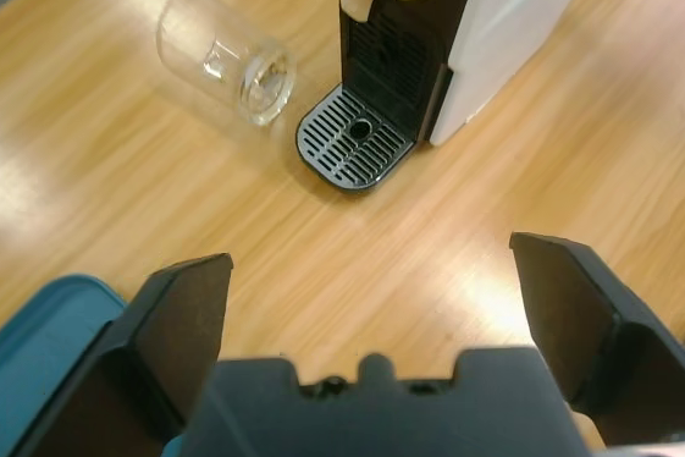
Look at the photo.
**From the camera's point of view, which is nearer: the coffee machine or the drip tray? Tell me briefly.**
I'd say the coffee machine.

**For my lab report, what is the width of the drip tray? In centimetres, please. Roughly is fine. Tell me briefly.**
8 centimeters

